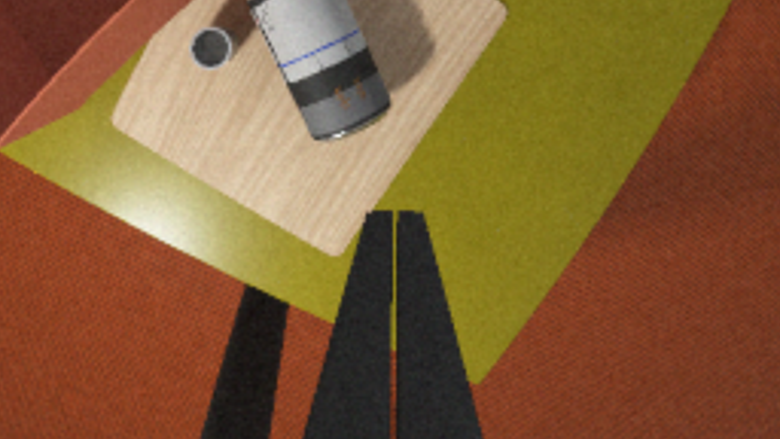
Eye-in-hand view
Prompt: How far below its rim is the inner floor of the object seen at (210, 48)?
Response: 0.032 m.

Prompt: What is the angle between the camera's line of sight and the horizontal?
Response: 68 deg.

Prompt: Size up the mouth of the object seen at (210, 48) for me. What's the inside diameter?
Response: 0.028 m.

